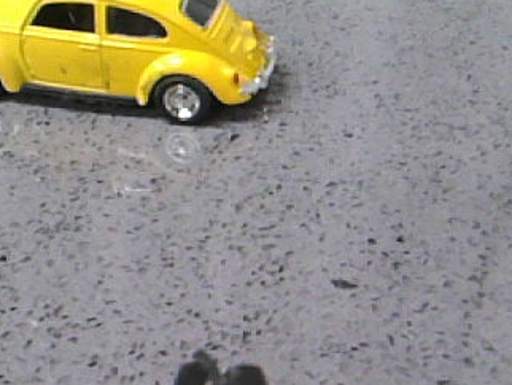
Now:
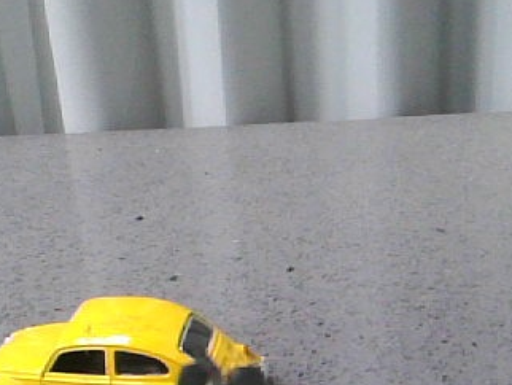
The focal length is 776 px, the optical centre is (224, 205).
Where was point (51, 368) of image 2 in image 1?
[32, 21]
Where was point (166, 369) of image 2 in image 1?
[164, 33]
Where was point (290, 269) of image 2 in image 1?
out of view
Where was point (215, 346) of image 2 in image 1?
[220, 16]
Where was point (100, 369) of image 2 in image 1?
[89, 27]
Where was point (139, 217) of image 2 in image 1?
out of view
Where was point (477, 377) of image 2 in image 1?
[505, 79]
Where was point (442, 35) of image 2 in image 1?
out of view
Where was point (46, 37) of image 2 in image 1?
out of view
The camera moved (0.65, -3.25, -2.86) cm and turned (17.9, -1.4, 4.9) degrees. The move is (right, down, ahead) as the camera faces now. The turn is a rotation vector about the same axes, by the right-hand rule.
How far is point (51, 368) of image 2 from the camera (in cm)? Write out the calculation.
Match in image 1: (32, 21)
Lens distortion: small
Without the rotation = (32, 21) rotated by (-17.9, 1.4, -4.9) degrees = (52, 283)
Parallax in y = 283 - 368 = -85 px
Pixels from centre = 283 - 205 = 78 px
Depth = (focal length · move down - pixels from centre · move ahead) / parallax = (776 · (-3.25) - 78 · (-2.86)) / (-85) = (-2522 - (-223.08)) / (-85) = -2298.92 / (-85) = 27.0 cm
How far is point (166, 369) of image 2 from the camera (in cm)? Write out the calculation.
Match in image 1: (164, 33)
Lens distortion: small
Without the rotation = (164, 33) rotated by (-17.9, 1.4, -4.9) degrees = (180, 283)
Parallax in y = 283 - 369 = -86 px
Pixels from centre = 283 - 205 = 78 px
Depth = (focal length · move down - pixels from centre · move ahead) / parallax = (776 · (-3.25) - 78 · (-2.86)) / (-86) = (-2522 - (-223.08)) / (-86) = -2298.92 / (-86) = 26.7 cm
